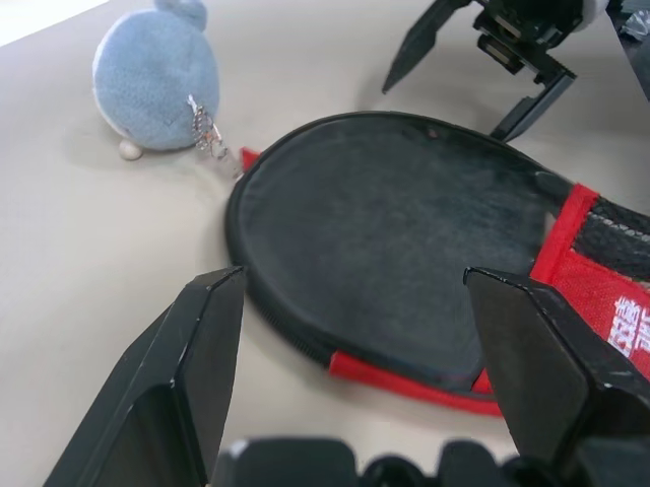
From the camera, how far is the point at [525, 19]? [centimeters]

23.5 centimeters

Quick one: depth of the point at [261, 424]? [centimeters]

13.9 centimeters

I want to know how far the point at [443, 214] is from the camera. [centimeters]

20.6 centimeters

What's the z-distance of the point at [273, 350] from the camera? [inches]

6.3 inches

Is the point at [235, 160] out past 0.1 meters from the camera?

yes

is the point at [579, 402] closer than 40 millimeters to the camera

no

